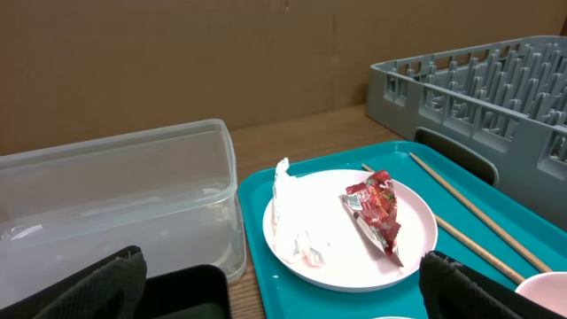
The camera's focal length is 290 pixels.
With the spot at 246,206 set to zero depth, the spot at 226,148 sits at -5.3 cm.
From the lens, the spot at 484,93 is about 57.8 cm away.
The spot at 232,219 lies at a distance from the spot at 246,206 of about 12.4 cm.
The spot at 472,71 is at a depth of 61.8 cm.
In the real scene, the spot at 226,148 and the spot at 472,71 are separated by 58.4 cm, point to point.
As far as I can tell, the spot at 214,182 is 42.3 cm from the camera.
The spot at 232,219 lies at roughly 25.7 cm from the camera.
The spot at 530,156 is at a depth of 32.3 cm.
